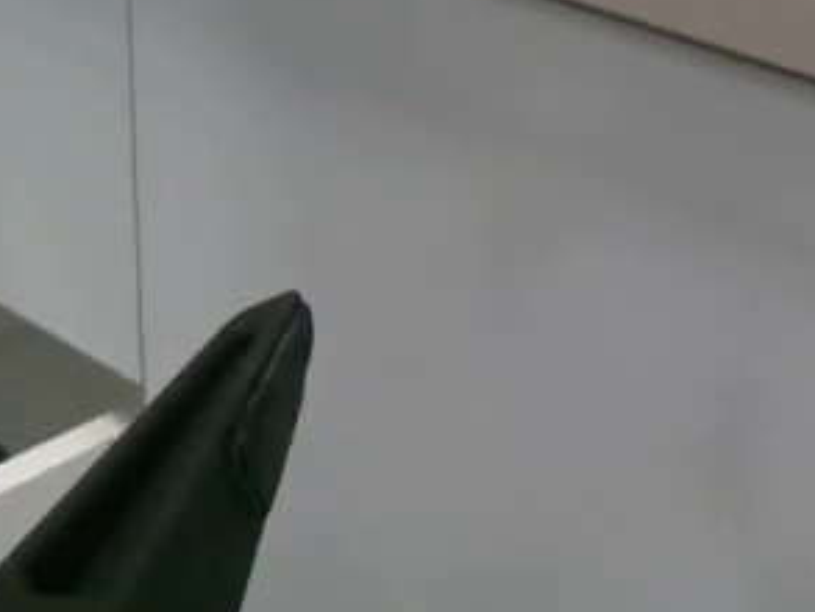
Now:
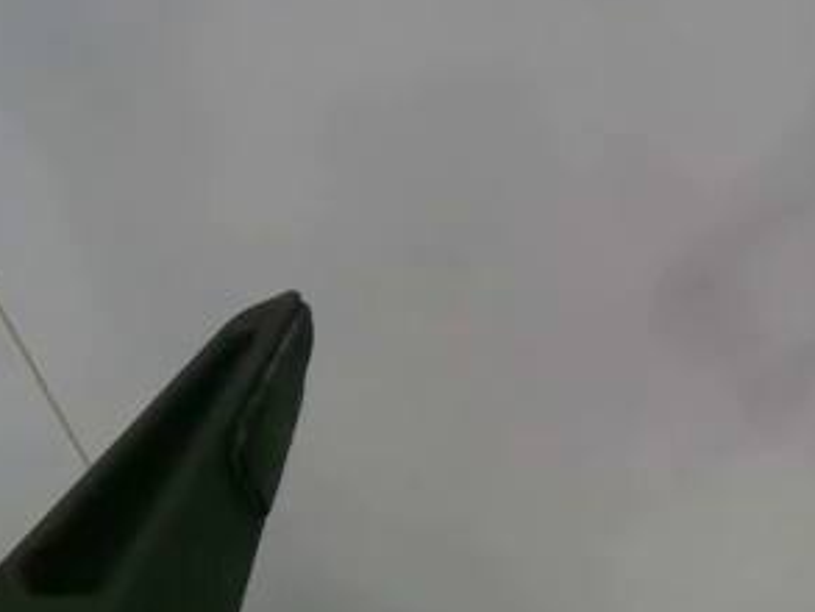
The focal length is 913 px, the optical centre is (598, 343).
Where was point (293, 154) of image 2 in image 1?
[455, 405]
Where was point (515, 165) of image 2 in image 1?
[641, 490]
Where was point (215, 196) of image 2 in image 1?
[373, 406]
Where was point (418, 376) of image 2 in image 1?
out of view
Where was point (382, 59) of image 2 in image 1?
[563, 370]
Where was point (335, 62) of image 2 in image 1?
[522, 356]
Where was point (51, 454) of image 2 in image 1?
hidden
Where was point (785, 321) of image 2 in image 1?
out of view
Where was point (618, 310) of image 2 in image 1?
out of view
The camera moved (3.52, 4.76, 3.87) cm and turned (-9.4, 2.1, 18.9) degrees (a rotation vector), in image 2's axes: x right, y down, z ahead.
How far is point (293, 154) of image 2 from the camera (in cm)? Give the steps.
Match in image 1: (455, 405)
Lens distortion: small
Corrected for the turn = (455, 405) rotated by (9.4, -2.1, -18.9) degrees = (425, 306)
Disparity in y = 306 - 154 = 152 px
Pixels from centre = 306 - 343 = -37 px
Depth = (focal length * move down - pixels from centre * move ahead) / disparity = (913 * 4.76 - (-37) * 3.87) / 152 = (4345.88 - (-143.19)) / 152 = 4489.07 / 152 = 29.5 cm
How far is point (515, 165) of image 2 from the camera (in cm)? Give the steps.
Match in image 1: (641, 490)
Lens distortion: small
Corrected for the turn = (641, 490) rotated by (9.4, -2.1, -18.9) degrees = (628, 325)
Disparity in y = 325 - 165 = 160 px
Pixels from centre = 325 - 343 = -18 px
Depth = (focal length * move down - pixels from centre * move ahead) / disparity = (913 * 4.76 - (-18) * 3.87) / 160 = (4345.88 - (-69.66)) / 160 = 4415.54 / 160 = 27.6 cm
